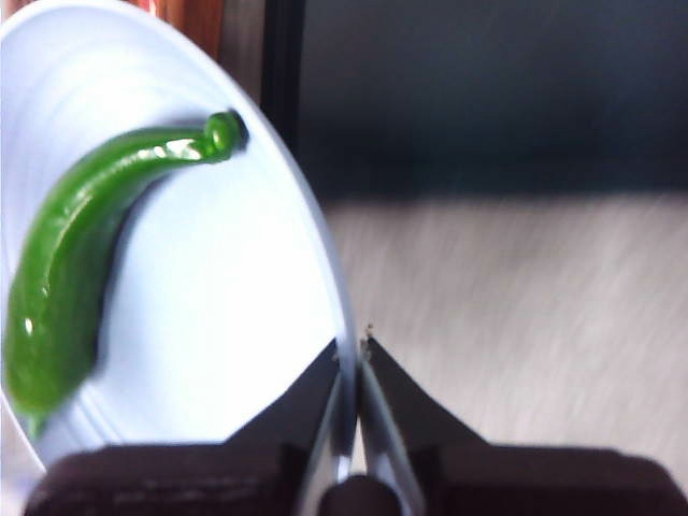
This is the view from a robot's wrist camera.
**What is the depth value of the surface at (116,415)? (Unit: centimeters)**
about 20.3 cm

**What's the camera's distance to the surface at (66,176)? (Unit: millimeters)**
about 171 mm

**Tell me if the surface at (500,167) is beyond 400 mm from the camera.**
no

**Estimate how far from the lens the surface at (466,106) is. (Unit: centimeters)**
about 23.4 cm

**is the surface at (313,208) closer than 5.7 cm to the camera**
no

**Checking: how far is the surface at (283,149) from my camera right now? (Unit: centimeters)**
about 11.3 cm

